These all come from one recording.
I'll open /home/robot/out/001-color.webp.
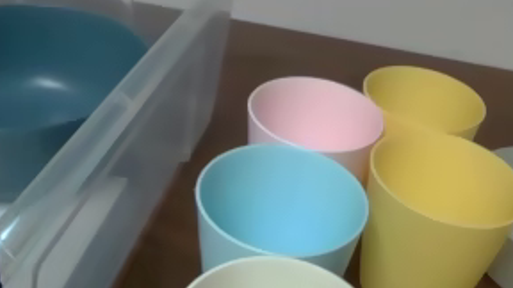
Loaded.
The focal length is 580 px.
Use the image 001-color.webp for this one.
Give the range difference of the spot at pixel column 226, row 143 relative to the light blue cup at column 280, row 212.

Approx. 13.1 centimetres

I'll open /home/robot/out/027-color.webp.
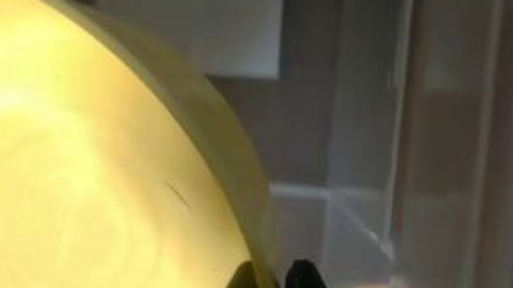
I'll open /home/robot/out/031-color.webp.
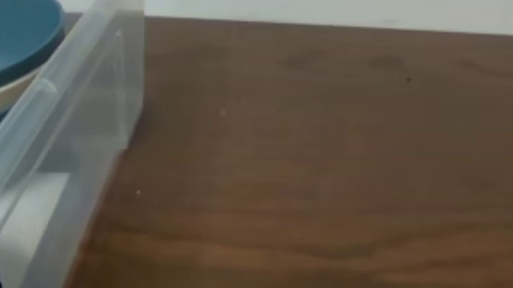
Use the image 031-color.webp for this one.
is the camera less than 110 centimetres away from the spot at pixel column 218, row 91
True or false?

True

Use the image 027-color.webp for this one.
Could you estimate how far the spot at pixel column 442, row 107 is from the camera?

Approx. 22.2 centimetres

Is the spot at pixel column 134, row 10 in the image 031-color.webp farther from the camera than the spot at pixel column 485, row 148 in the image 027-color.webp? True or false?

True

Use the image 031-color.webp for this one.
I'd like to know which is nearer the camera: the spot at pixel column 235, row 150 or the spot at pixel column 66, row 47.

The spot at pixel column 66, row 47

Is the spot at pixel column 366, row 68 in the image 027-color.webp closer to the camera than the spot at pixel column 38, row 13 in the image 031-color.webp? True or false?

True

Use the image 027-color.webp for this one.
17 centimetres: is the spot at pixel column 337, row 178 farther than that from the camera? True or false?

True

